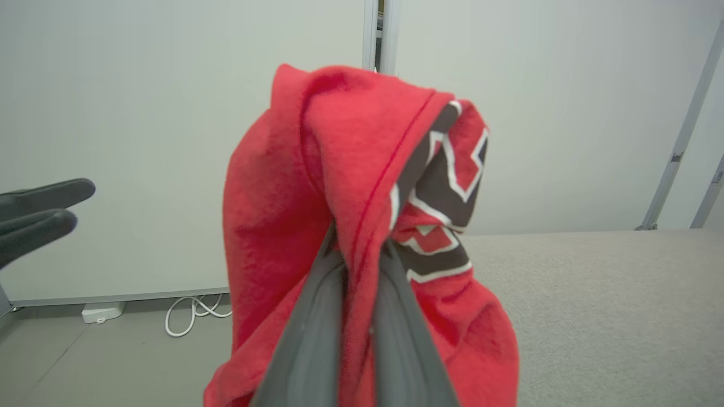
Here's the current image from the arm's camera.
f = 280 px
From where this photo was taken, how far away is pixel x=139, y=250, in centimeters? roughly 70.3 cm
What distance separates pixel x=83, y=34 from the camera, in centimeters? roughly 52.1 cm
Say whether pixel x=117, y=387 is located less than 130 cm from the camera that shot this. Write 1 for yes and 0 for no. 1
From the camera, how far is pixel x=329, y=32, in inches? roughly 23.9 in
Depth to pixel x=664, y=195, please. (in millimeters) roughly 959 mm
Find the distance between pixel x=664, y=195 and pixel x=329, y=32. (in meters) roughly 1.299 m
